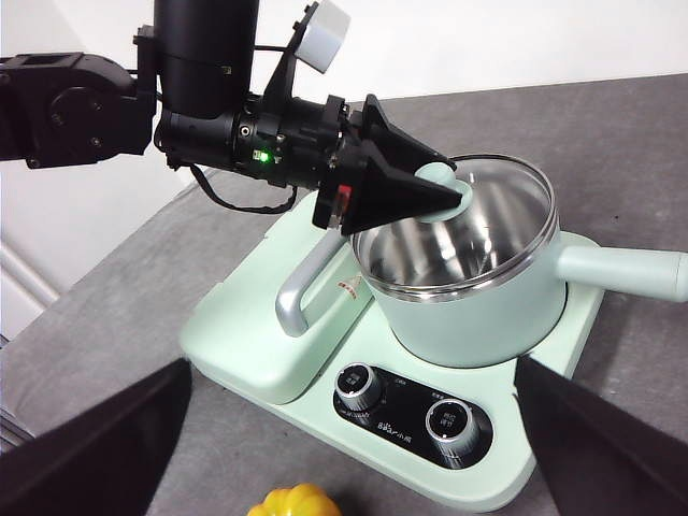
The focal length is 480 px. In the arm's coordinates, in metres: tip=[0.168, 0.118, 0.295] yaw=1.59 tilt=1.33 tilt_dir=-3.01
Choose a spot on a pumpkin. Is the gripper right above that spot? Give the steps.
Pumpkin: at (302, 500)
Going straight down, the gripper lands: below the image
Gap right in the image: about -0.137 m
Gap up in the image: about 0.102 m
Image right, in the arm's axes = (cos(yaw), sin(yaw)) = (cos(1.59), sin(1.59)) = (-0.019, 1.000)
Image up, in the arm's axes = (-sin(yaw), cos(yaw)) = (-1.000, -0.019)
Move = gap right * image right + gap up * image up = -0.137 * (-0.019, 1.000) + 0.102 * (-1.000, -0.019) = (-0.099, -0.139) m
Target = tip + move = (0.168, 0.118) + (-0.099, -0.139) = (0.069, -0.021) m
Distance to move = sqrt((-0.099)^2 + (-0.139)^2) = 0.171 m
Lined up (within 0.02 m)? 0.171 >= 0.02, so no
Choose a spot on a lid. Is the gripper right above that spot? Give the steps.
Lid: at (521, 203)
Going straight down, the gripper lands: below the image
Gap right in the image: about 0.084 m
Gap up in the image: about 0.245 m
Image right, in the arm's axes = (cos(yaw), sin(yaw)) = (cos(1.59), sin(1.59)) = (-0.019, 1.000)
Image up, in the arm's axes = (-sin(yaw), cos(yaw)) = (-1.000, -0.019)
Move = gap right * image right + gap up * image up = 0.084 * (-0.019, 1.000) + 0.245 * (-1.000, -0.019) = (-0.247, 0.079) m
Target = tip + move = (0.168, 0.118) + (-0.247, 0.079) = (-0.079, 0.197) m
Distance to move = sqrt((-0.247)^2 + 0.079^2) = 0.259 m
Lined up (within 0.02 m)? 0.259 >= 0.02, so no
